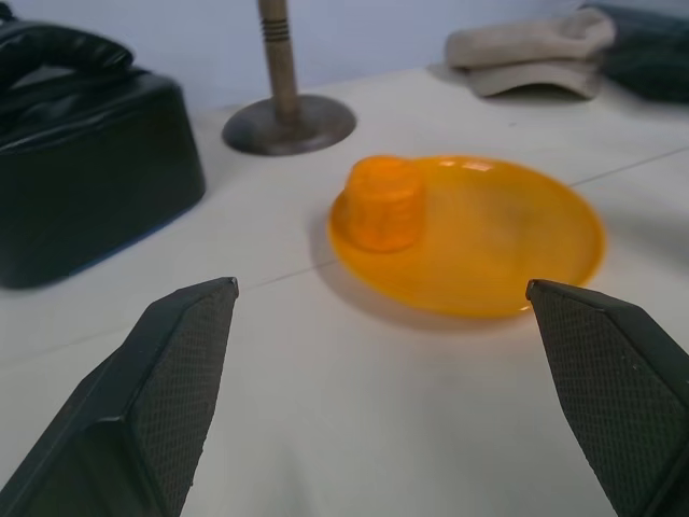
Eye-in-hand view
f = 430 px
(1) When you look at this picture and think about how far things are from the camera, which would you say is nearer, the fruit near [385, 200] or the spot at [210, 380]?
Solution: It's the spot at [210, 380].
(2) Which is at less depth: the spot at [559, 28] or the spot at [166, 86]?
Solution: The spot at [166, 86] is nearer.
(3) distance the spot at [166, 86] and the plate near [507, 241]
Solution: Roughly 0.288 m.
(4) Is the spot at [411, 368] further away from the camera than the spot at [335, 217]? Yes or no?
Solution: No.
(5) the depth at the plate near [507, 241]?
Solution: Depth: 0.308 m.
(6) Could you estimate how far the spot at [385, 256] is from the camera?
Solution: The camera is 0.301 m from the spot at [385, 256].
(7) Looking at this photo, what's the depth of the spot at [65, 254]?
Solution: I'd estimate 0.311 m.
